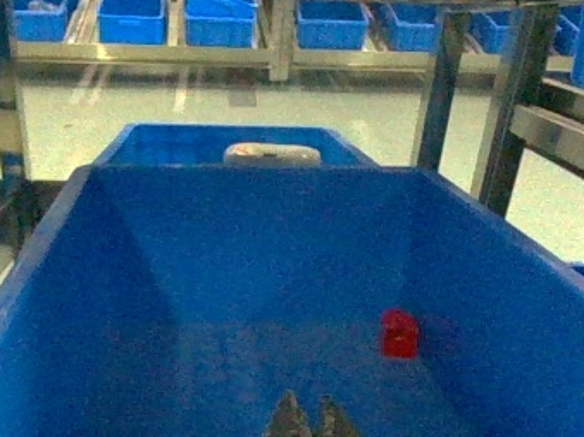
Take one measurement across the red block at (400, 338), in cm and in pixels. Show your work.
Physical size ≈ 5.2 cm
Endpoints: (400, 308), (400, 358)
Size in pixels = 358 − 308 = 50 px
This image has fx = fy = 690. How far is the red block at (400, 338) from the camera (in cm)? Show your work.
Depth = focal length × physical size / size in pixels = 690 × 5.2 / 50 = 71.8 cm
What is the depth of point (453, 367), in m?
0.594
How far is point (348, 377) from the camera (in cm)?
63.5
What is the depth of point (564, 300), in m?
0.423
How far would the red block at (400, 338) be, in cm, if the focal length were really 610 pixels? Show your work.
Depth = focal length × physical size / size in pixels = 610 × 5.2 / 50 = 63.4 cm
